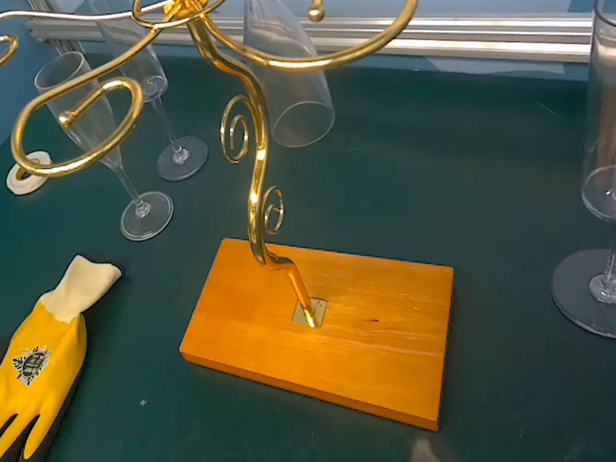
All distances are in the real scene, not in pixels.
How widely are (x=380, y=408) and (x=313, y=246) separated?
0.165 m

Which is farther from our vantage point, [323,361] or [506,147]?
[506,147]

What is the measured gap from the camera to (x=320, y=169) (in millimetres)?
614

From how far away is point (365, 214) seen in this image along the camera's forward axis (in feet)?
1.857

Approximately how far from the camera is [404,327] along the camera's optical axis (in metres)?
0.470

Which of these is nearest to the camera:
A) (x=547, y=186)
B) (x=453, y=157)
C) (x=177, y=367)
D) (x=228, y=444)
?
(x=228, y=444)

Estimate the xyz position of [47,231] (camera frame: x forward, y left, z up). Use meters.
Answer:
(0.648, 0.340, -0.001)

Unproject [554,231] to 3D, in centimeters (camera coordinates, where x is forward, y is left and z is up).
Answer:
(51.9, -19.7, 0.4)

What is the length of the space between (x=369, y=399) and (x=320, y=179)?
23.6cm

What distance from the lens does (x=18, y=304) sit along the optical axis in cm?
58.3

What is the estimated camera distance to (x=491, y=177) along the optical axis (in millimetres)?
564

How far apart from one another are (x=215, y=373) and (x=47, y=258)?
0.926ft

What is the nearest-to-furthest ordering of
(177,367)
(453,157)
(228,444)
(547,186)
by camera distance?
(228,444) → (177,367) → (547,186) → (453,157)

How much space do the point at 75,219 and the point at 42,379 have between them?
226 millimetres

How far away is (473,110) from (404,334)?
26.6 centimetres

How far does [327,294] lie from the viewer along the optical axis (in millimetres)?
499

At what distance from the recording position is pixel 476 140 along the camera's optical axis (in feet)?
1.949

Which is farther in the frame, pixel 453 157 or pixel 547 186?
pixel 453 157

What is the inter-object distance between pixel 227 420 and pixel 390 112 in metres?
0.366

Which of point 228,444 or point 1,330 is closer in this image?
point 228,444

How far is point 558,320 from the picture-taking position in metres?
0.474

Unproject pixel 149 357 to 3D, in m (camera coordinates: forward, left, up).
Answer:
(0.512, 0.155, -0.114)

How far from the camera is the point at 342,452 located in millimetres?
438
